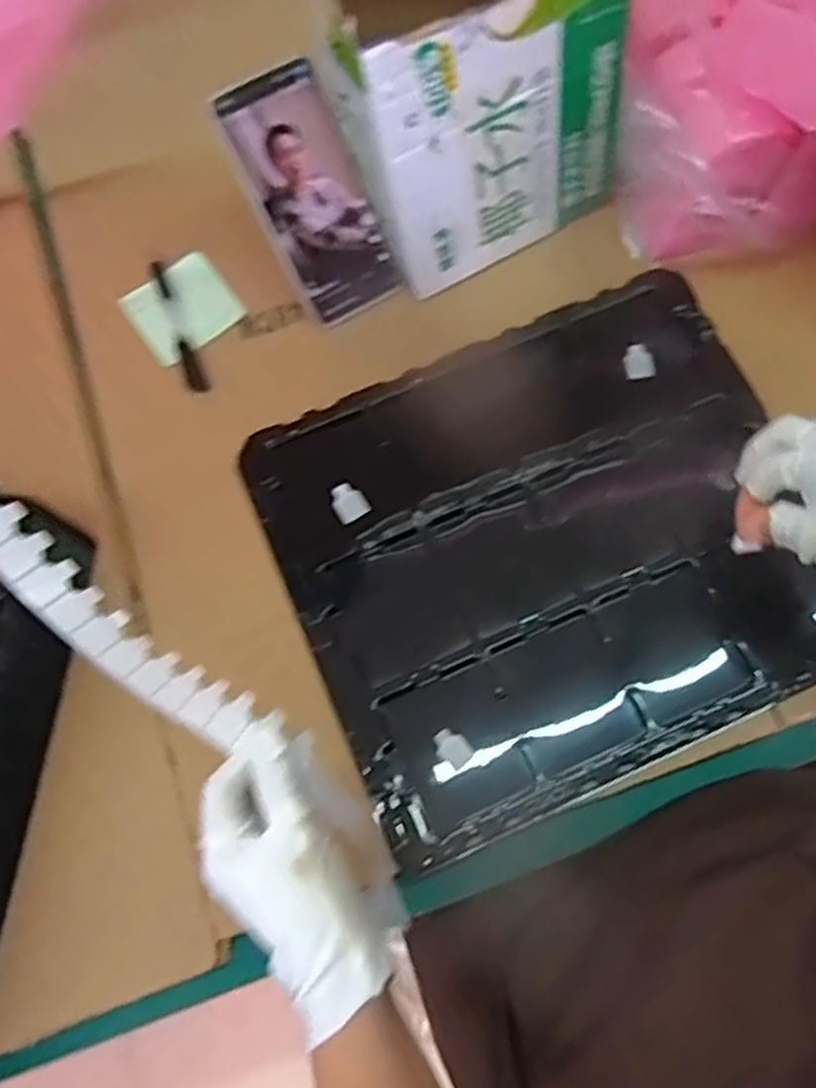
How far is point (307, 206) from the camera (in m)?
0.570
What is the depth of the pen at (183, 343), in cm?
62.9
